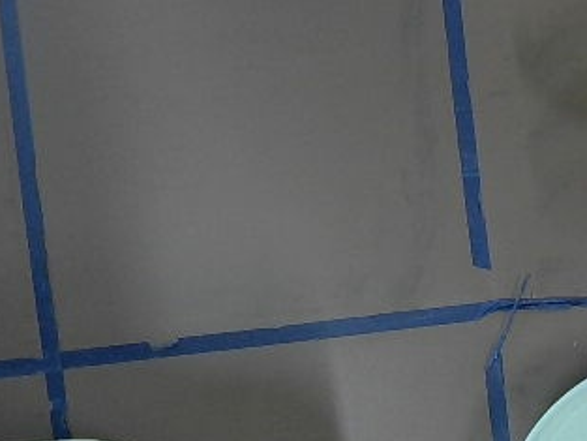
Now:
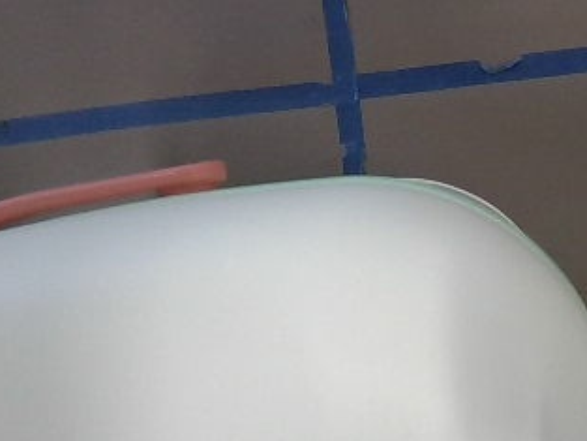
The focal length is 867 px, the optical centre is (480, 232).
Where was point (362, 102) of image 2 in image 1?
[64, 371]
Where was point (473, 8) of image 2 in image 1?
[143, 305]
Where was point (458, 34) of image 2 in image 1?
[133, 324]
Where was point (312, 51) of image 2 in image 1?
[28, 335]
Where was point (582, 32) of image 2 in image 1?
[221, 322]
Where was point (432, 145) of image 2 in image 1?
[115, 401]
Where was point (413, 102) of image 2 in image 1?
[101, 371]
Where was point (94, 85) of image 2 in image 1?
out of view
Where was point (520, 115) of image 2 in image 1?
[178, 380]
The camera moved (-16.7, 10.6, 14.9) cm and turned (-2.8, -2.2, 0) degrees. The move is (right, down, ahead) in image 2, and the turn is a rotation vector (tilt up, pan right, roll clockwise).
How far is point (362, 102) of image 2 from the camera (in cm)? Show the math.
Same point in image 1: (64, 371)
Lens distortion: small
Corrected for the turn = (64, 371) rotated by (2.8, 2.2, 0) degrees = (107, 326)
Shift in x = 107 - 362 = -255 px
Pixels from centre = 107 - 480 = -373 px
Depth = (focal length * move right - pixels from centre * move ahead) / shift = (867 * (-16.7) - (-373) * 14.9) / (-255) = (-14478.9 - (-5557.7)) / (-255) = -8921.2 / (-255) = 35.0 cm
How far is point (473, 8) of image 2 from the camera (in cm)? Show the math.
Same point in image 1: (143, 305)
Lens distortion: small
Corrected for the turn = (143, 305) rotated by (2.8, 2.2, 0) degrees = (182, 262)
Shift in x = 182 - 473 = -291 px
Pixels from centre = 182 - 480 = -298 px
Depth = (focal length * move right - pixels from centre * move ahead) / shift = (867 * (-16.7) - (-298) * 14.9) / (-291) = (-14478.9 - (-4440.2)) / (-291) = -10038.7 / (-291) = 34.5 cm
